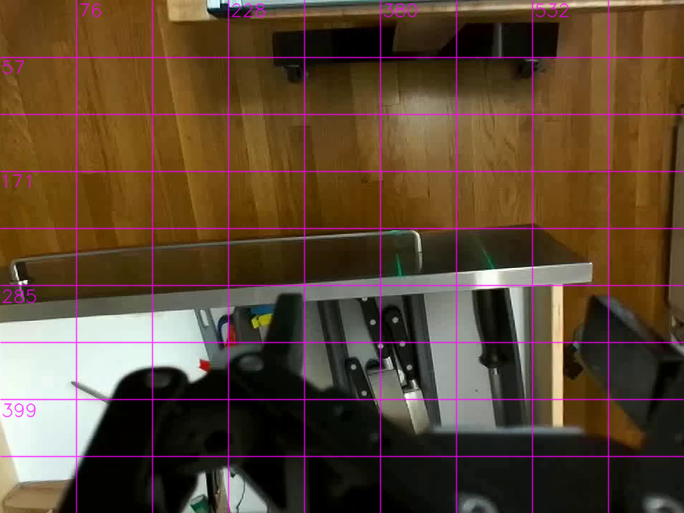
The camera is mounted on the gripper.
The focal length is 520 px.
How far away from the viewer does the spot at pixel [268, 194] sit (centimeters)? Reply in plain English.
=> The photo places the spot at pixel [268, 194] at a depth of 137 cm.
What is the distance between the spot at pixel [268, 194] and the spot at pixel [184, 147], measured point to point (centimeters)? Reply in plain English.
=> As the crow flies, the spot at pixel [268, 194] to the spot at pixel [184, 147] is 25 cm.
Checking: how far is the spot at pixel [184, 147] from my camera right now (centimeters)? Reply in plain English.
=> The spot at pixel [184, 147] appears at a camera distance of 136 cm.
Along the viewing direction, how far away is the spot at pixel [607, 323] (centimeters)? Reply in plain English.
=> The z-distance from the camera to the spot at pixel [607, 323] is 15 cm.
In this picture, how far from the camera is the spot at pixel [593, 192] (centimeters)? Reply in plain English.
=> The distance between the lens and the spot at pixel [593, 192] is 131 cm.
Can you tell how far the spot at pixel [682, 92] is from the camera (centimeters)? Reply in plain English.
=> Along the camera's viewing axis, the spot at pixel [682, 92] is 123 cm out.
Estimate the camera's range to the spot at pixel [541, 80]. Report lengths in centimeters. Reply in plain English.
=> Measured from the camera, the spot at pixel [541, 80] is 125 cm away.
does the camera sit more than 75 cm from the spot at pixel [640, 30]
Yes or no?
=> Yes.
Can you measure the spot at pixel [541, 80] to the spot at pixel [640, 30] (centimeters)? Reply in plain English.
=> Going straight from the spot at pixel [541, 80] to the spot at pixel [640, 30] covers 24 cm.
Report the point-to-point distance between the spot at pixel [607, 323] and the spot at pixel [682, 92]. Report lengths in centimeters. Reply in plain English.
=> The distance from the spot at pixel [607, 323] to the spot at pixel [682, 92] is 137 cm.
